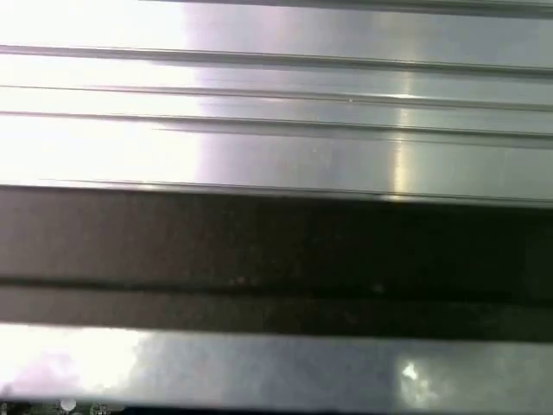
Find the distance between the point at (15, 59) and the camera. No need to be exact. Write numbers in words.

One hundred ninety-nine millimetres

